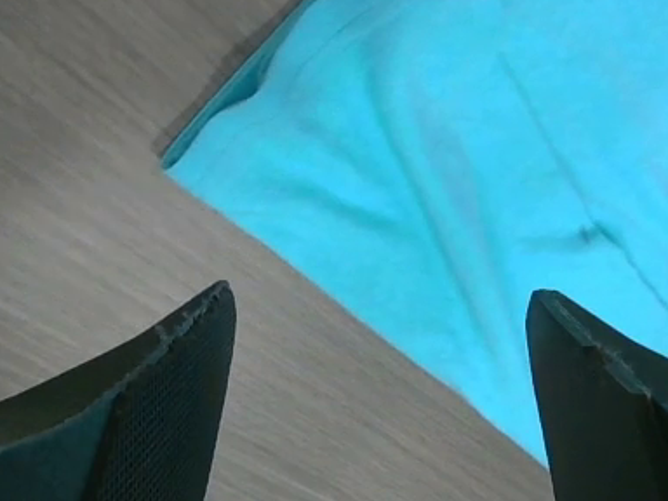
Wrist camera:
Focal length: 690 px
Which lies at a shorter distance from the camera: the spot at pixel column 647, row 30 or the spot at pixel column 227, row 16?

The spot at pixel column 227, row 16

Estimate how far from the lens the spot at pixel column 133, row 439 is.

9.3 cm

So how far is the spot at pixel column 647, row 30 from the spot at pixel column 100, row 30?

22.8 cm

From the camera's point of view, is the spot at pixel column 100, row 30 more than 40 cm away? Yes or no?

No

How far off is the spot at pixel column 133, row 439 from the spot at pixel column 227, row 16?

17.6 cm

